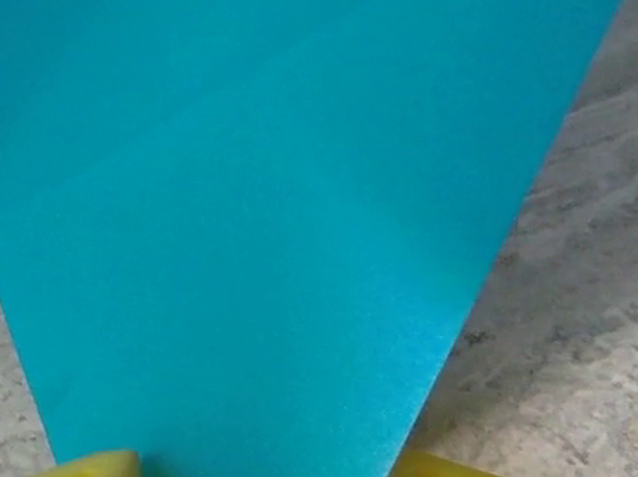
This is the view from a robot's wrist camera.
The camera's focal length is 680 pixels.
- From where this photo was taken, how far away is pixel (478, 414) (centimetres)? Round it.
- 10 centimeters
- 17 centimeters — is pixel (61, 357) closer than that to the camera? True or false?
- true
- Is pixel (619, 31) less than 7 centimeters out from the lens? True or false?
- false
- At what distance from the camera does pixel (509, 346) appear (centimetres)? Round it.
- 10 centimeters
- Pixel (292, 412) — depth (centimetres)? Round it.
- 9 centimeters
